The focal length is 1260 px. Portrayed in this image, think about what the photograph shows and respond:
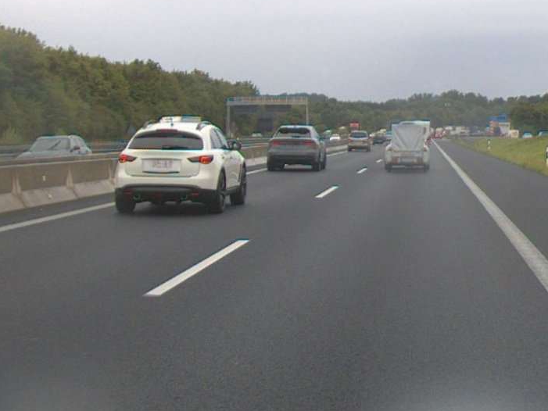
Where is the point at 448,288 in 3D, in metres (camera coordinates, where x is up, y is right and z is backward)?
(-0.80, 1.75, -12.65)

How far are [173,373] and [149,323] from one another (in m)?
2.15

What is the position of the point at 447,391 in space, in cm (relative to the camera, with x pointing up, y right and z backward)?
(-106, 103, -749)

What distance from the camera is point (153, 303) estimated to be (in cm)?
1169

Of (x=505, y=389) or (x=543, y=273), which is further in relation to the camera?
(x=543, y=273)

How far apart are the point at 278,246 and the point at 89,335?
24.7 feet

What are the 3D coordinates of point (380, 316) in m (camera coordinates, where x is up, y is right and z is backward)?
(-0.88, 0.88, -10.55)

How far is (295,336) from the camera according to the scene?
31.6ft

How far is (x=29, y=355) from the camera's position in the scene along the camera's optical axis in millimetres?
9107

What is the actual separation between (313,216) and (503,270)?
31.0ft

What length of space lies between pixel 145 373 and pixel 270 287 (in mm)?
4678

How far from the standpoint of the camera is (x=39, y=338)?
975 cm

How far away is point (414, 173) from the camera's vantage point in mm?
48059

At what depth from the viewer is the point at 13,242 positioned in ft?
59.8

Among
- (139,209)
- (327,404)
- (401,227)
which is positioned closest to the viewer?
(327,404)

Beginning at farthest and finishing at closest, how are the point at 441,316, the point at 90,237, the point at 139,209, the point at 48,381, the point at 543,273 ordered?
the point at 139,209 > the point at 90,237 > the point at 543,273 > the point at 441,316 > the point at 48,381

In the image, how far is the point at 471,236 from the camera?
18675 mm

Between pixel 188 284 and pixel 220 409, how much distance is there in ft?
19.4

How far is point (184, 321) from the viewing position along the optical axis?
1063cm

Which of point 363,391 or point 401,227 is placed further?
point 401,227

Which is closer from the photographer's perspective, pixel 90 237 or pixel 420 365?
pixel 420 365

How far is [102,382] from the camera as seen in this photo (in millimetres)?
8048

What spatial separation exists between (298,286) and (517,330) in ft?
11.0
